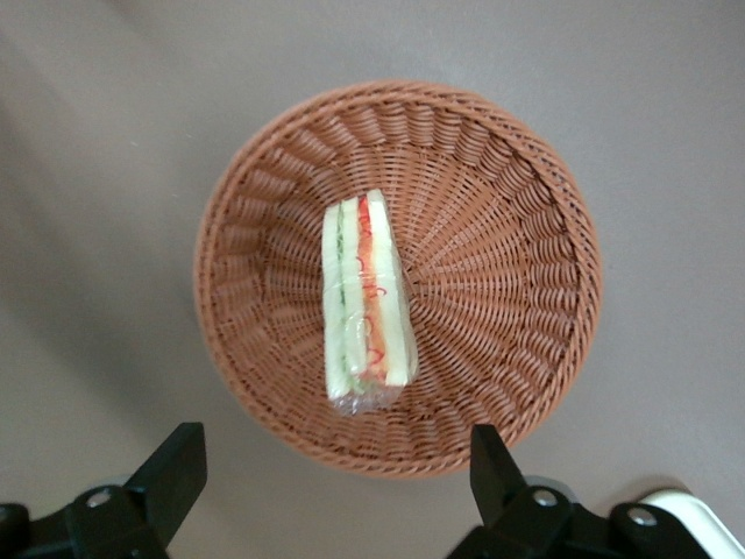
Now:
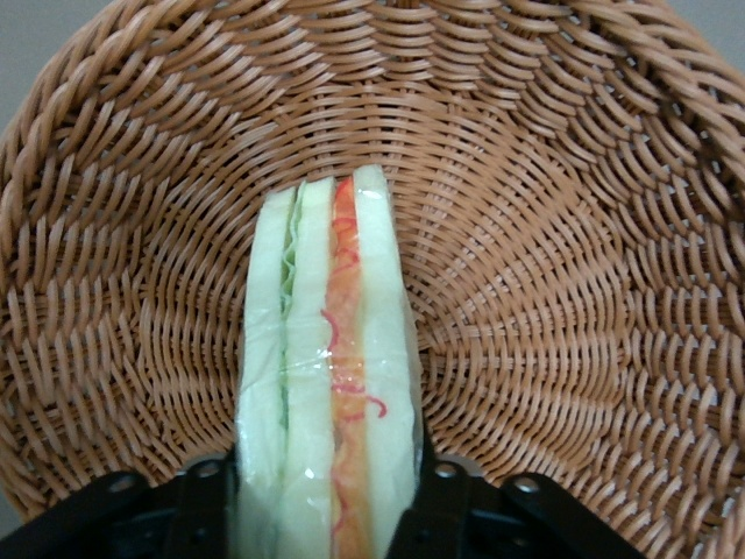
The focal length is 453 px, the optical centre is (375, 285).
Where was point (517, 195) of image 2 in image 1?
[458, 197]
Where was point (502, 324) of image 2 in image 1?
[455, 265]
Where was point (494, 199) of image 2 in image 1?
[446, 200]
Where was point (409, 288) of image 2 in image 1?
[405, 249]
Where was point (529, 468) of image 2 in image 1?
[479, 346]
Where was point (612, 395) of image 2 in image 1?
[523, 302]
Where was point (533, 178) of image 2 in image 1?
[466, 188]
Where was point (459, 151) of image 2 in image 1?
[426, 177]
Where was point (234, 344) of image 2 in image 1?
[315, 286]
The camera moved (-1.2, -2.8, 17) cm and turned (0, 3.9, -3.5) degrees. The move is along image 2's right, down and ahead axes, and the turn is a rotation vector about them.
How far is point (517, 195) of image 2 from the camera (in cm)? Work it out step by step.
Same point in image 1: (458, 197)
Lens distortion: small
Corrected for the turn = (458, 197) rotated by (0, -3.9, 3.5) degrees = (432, 202)
Disparity in x = 432 - 517 = -85 px
Pixels from centre = 432 - 375 = 57 px
Depth = (focal length * move right - pixels from centre * move ahead) / disparity = (453 * (-1.2) - 57 * 17) / (-85) = (-543.6 - 969) / (-85) = -1512.6 / (-85) = 17.8 cm
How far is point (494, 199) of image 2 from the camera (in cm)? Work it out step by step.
Same point in image 1: (446, 200)
Lens distortion: small
Corrected for the turn = (446, 200) rotated by (0, -3.9, 3.5) degrees = (420, 204)
Disparity in x = 420 - 494 = -74 px
Pixels from centre = 420 - 375 = 45 px
Depth = (focal length * move right - pixels from centre * move ahead) / disparity = (453 * (-1.2) - 45 * 17) / (-74) = (-543.6 - 765) / (-74) = -1308.6 / (-74) = 17.7 cm
